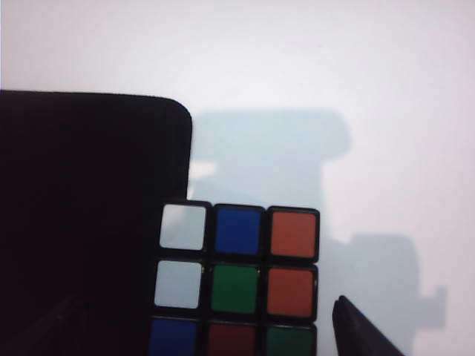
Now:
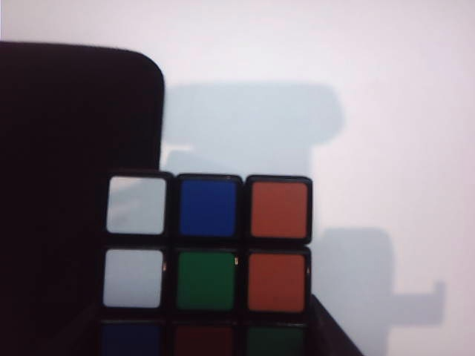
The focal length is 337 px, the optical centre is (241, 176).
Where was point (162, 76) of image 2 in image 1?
[191, 118]
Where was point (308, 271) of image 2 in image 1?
[315, 284]
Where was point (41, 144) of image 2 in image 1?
[89, 176]
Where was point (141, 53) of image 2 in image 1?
[173, 99]
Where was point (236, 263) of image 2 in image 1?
[258, 276]
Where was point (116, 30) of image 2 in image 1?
[152, 79]
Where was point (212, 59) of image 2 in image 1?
[232, 102]
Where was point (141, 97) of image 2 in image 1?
[172, 136]
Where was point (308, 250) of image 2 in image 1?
[315, 267]
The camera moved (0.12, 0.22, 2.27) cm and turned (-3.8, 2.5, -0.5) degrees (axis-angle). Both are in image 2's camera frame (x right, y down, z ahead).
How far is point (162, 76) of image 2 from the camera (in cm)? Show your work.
In image 1: (191, 118)
Lens distortion: small
Without the rotation = (191, 118) rotated by (3.8, -2.5, 0.5) degrees = (176, 94)
Disparity in y = 94 − 76 = 18 px
Pixels from centre = 94 − 176 = -82 px
Depth = (focal length × move down − pixels from centre × move ahead) / disparity = (337 × 0.22 − (-82) × 2.27) / 18 = (74.14 − (-186.14)) / 18 = 260.28 / 18 = 14.5 cm
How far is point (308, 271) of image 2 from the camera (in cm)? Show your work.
In image 1: (315, 284)
Lens distortion: small
Without the rotation = (315, 284) rotated by (3.8, -2.5, 0.5) degrees = (298, 260)
Disparity in y = 260 − 271 = -11 px
Pixels from centre = 260 − 176 = 84 px
Depth = (focal length × move down − pixels from centre × move ahead) / disparity = (337 × 0.22 − 84 × 2.27) / (-11) = (74.14 − 190.68) / (-11) = -116.54 / (-11) = 10.6 cm
